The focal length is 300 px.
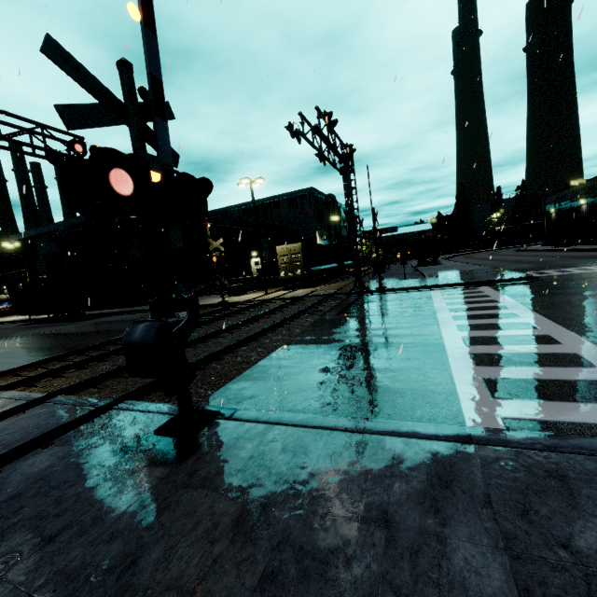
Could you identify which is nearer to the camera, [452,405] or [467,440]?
[467,440]

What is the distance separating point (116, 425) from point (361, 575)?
4365mm

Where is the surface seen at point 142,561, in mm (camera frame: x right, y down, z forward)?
(-1260, 2117, 2406)

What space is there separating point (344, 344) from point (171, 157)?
20.7 feet

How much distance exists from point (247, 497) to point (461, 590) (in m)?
1.85

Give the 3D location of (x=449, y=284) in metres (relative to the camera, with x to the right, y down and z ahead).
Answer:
(8.70, -0.78, 17.23)

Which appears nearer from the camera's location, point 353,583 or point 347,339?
point 353,583

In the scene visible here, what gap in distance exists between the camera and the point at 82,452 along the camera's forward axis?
4.15 meters

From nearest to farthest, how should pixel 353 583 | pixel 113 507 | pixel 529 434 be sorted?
pixel 353 583
pixel 113 507
pixel 529 434

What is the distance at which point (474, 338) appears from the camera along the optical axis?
776cm

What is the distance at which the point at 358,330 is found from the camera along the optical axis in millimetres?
10109

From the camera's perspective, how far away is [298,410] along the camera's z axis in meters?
5.10

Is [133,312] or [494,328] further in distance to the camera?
[133,312]

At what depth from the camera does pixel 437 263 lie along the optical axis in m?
39.5

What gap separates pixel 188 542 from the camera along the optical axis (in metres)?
2.52

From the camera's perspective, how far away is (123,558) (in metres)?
2.45

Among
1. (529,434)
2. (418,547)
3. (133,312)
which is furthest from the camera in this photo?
(133,312)

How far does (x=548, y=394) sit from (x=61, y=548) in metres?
6.32

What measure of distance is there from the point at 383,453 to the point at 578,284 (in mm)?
15311

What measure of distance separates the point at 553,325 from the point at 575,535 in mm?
7631

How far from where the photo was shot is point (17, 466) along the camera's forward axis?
401cm

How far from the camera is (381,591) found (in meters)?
1.97

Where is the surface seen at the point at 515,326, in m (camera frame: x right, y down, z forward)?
(6.06, 0.77, 8.34)
